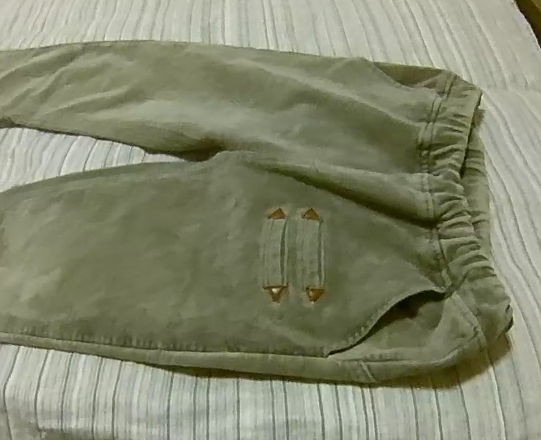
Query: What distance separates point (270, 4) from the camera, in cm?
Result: 74.2 centimetres
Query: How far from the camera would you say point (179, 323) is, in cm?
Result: 39.7 centimetres
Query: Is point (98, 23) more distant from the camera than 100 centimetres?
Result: No
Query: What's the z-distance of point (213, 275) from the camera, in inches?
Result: 16.9 inches
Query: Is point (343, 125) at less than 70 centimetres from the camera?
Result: Yes
